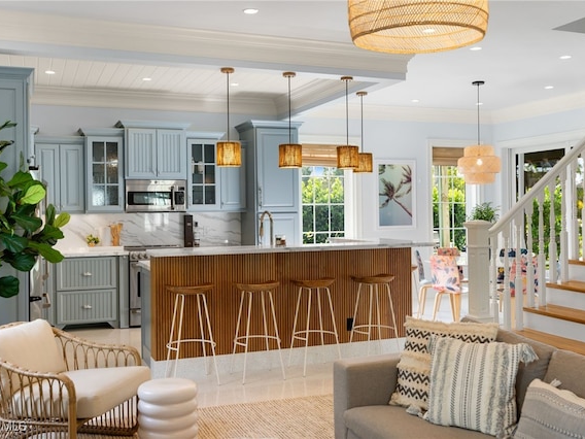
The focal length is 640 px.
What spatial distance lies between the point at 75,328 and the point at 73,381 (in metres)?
4.12

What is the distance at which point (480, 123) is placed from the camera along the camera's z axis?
978 cm

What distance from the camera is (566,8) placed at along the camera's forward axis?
4.80 m

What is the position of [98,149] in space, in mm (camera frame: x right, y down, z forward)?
(-2300, -824, 7525)

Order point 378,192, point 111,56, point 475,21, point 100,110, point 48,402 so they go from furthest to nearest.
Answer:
point 378,192, point 100,110, point 111,56, point 48,402, point 475,21

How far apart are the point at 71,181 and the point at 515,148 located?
6329mm

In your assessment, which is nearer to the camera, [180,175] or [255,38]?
[255,38]

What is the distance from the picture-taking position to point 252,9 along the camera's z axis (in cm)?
470

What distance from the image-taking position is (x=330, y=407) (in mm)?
4445

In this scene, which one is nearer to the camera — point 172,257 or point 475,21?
point 475,21

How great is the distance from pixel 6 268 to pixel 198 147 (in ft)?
11.2

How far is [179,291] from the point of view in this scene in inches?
196

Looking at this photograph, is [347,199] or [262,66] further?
[347,199]

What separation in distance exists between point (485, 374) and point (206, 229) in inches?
232

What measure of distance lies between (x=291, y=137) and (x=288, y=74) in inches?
86.2

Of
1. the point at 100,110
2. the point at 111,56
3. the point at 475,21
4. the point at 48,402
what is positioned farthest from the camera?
the point at 100,110

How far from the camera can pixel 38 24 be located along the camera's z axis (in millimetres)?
4830

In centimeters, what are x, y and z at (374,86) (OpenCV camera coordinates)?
(82, -134, 639)

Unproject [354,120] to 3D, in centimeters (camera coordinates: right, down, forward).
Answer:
(88, -140, 900)

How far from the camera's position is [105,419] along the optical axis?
3973mm

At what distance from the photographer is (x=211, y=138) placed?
8028 mm

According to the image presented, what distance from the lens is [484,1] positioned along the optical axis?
2340mm

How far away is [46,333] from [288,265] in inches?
92.8
